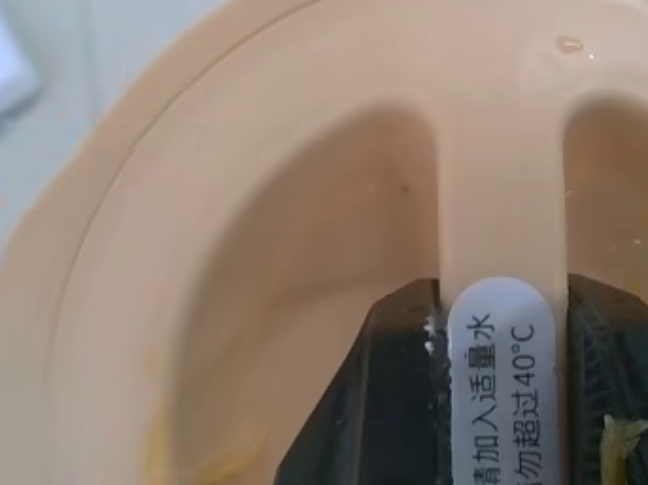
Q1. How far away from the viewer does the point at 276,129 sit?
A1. Its depth is about 104 mm.

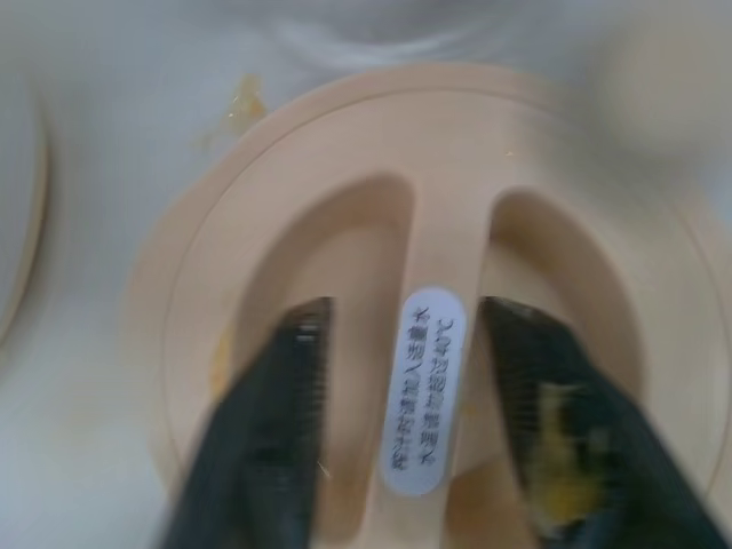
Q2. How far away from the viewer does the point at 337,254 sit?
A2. Its depth is about 116 mm.

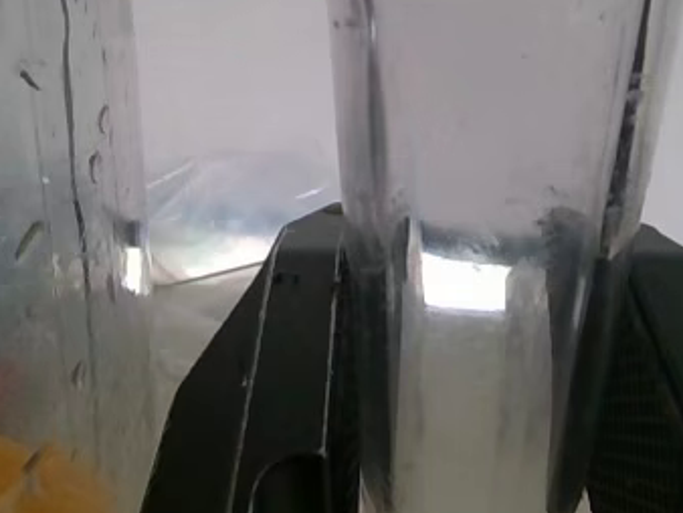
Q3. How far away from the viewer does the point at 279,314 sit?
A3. Its depth is about 70 mm.

